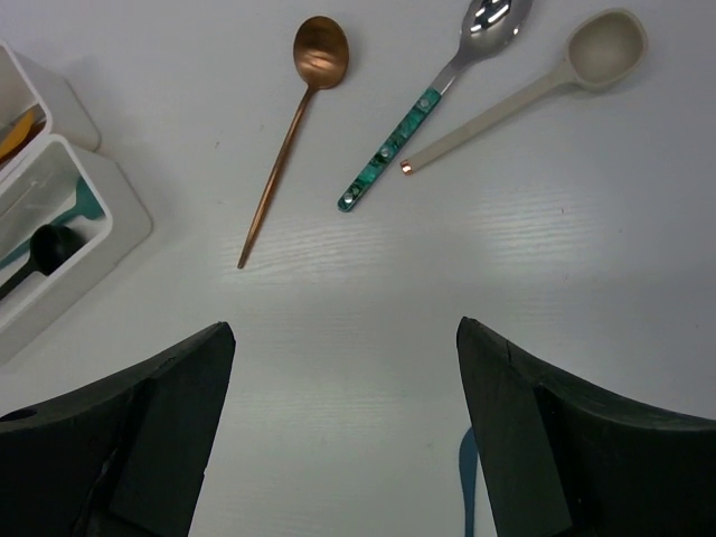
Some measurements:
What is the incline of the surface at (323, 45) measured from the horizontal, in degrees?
19°.
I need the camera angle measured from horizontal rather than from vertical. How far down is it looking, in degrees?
75°.
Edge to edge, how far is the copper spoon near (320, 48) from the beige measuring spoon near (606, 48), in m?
0.077 m.
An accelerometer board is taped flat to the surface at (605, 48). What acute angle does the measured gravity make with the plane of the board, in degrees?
76°.
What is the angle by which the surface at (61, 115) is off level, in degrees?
80°.
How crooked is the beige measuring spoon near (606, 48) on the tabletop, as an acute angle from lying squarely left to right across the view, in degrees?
34°.
